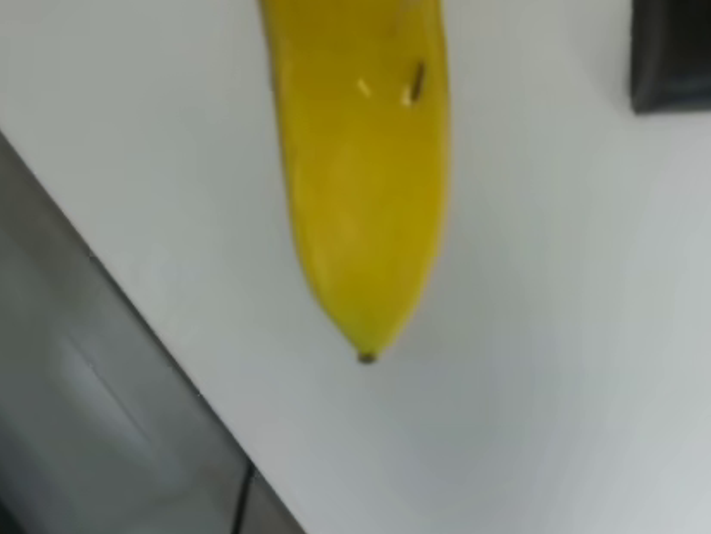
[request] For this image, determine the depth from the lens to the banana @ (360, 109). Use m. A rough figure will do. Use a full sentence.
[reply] Measured from the camera, the banana @ (360, 109) is 0.34 m away.
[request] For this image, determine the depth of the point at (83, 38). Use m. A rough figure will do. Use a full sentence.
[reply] Measured from the camera, the point at (83, 38) is 0.37 m away.
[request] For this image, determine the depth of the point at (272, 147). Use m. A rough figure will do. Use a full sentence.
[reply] Measured from the camera, the point at (272, 147) is 0.36 m away.
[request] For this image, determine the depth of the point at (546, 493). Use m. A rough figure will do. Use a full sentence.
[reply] Measured from the camera, the point at (546, 493) is 0.37 m away.
